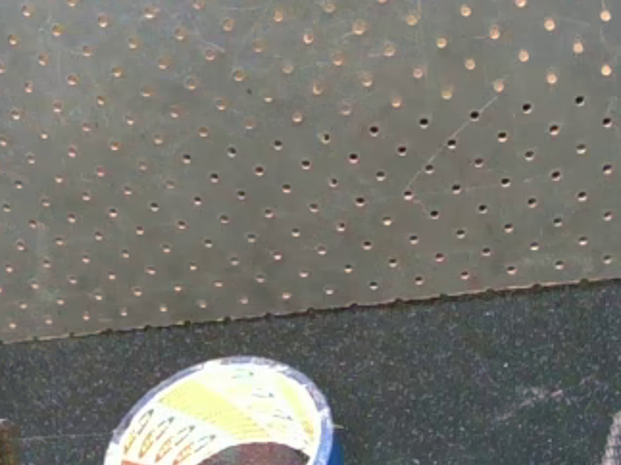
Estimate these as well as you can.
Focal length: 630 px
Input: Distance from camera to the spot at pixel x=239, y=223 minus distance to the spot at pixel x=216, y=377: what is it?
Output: 7.7 centimeters.
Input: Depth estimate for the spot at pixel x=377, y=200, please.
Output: 34.0 centimeters.
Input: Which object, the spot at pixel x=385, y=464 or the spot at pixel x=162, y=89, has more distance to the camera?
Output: The spot at pixel x=162, y=89.
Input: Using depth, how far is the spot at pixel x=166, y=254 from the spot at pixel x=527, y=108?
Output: 21.3 centimeters.
